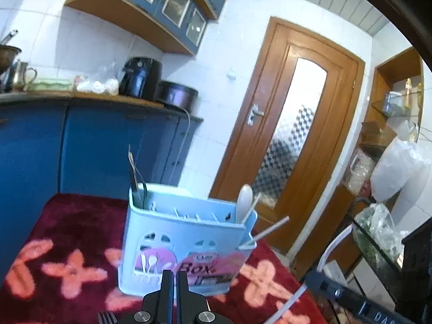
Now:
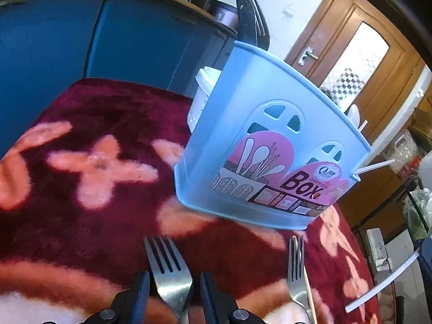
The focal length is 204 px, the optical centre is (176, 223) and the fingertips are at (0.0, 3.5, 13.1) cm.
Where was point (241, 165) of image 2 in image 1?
[144, 267]
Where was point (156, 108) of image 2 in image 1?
[108, 220]
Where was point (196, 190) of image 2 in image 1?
[127, 283]
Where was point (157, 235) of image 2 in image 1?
[105, 310]
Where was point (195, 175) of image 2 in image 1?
[124, 274]
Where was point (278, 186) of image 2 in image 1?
[175, 273]
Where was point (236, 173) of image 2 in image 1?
[143, 272]
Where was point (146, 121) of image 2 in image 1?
[101, 235]
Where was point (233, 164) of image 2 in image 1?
[139, 268]
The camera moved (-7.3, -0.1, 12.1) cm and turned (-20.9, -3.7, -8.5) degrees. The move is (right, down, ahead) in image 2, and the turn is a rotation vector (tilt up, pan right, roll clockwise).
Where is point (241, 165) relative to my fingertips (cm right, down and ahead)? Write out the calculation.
In image 1: (144, 267)
Lens distortion: small
With the camera's turn undone = (144, 267) rotated by (20.9, 3.7, 8.5) degrees = (157, 188)
Shift in x = 157 − 241 = -84 px
Pixels from centre = 157 − 176 = -19 px
Depth = (focal length × move right − pixels from centre × move ahead) ÷ shift = (204 × (-7.3) − (-19) × 12.1) ÷ (-84) = (-1489.2 − (-229.9)) ÷ (-84) = -1259.3 ÷ (-84) = 15.0 cm
Right of the camera ≈ 5.1 cm
Down from the camera ≈ -4.5 cm
Offset = (right, down, depth) − fingertips = (5.1, -4.5, 15.0) − (0.0, 3.5, 13.1) = (5.1, -8.0, 1.9) cm
If I closed now, would that point be between the fingertips? no
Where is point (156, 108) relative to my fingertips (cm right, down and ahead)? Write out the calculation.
In image 1: (108, 220)
Lens distortion: large, but it has little effect on this depth
With the camera's turn undone = (108, 220) rotated by (20.9, 3.7, 8.5) degrees = (124, 133)
Shift in x = 124 − 156 = -32 px
Pixels from centre = 124 − 176 = -52 px
Depth = (focal length × move right − pixels from centre × move ahead) ÷ shift = (204 × (-7.3) − (-52) × 12.1) ÷ (-32) = (-1489.2 − (-629.2)) ÷ (-32) = -860 ÷ (-32) = 26.9 cm
Right of the camera ≈ -3.0 cm
Down from the camera ≈ -17.1 cm
Offset = (right, down, depth) − fingertips = (-3.0, -17.1, 26.9) − (0.0, 3.5, 13.1) = (-3.0, -20.6, 13.8) cm
If I closed now, would that point be between the fingertips? no
